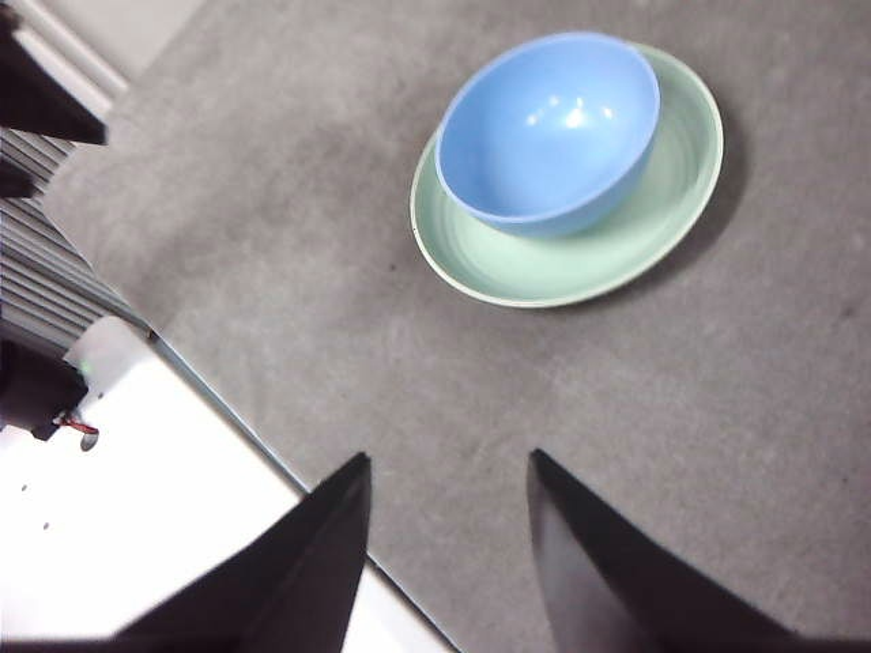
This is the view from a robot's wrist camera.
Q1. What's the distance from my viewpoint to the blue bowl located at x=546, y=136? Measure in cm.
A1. It's 42 centimetres away.

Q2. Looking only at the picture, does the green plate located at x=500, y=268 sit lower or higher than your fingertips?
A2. In the picture, the green plate located at x=500, y=268 appears higher than the fingertips.

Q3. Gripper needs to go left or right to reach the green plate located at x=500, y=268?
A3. My answer: right.

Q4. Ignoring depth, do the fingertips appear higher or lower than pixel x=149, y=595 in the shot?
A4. In the shot, the fingertips appear higher than pixel x=149, y=595.

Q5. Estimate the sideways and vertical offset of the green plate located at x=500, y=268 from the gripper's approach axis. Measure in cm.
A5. The in-plane displacement from the gripper axis to the green plate located at x=500, y=268 amounts to 4 centimetres to the right and 4 centimetres down.

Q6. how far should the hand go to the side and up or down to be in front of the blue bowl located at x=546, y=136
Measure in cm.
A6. 7 centimetres to the right and 4 centimetres up in the gripper's own frame.

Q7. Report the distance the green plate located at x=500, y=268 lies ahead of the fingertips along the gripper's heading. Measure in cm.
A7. 29 centimetres or so.

